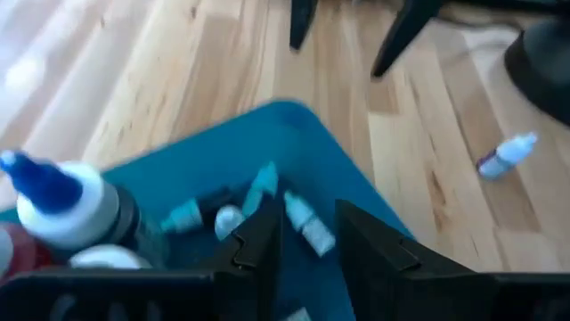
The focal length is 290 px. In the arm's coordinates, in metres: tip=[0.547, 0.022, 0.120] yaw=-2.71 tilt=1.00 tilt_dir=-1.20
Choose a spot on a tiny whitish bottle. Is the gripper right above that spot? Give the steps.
Tiny whitish bottle: pixel (307, 230)
Going straight down, the gripper lands at: (290, 281)
Error right in the image ≈ 0.009 m
Error up in the image ≈ 0.025 m
Image right, in the arm's axes = (cos(yaw), sin(yaw)) = (cos(-2.71), sin(-2.71)) = (-0.908, -0.418)
Image up, in the arm's axes = (-sin(yaw), cos(yaw)) = (0.418, -0.908)
Move = error right · image right + error up · image up = 0.009 · (-0.908, -0.418) + 0.025 · (0.418, -0.908) = (0.002, -0.026) m
New position = tip + move = (0.547, 0.022) + (0.002, -0.026) = (0.549, -0.004) m
Length of the move = √(0.002² + (-0.026)²) = 0.026 m
Lined up (within 0.02 m)? 0.026 ≥ 0.02, so no
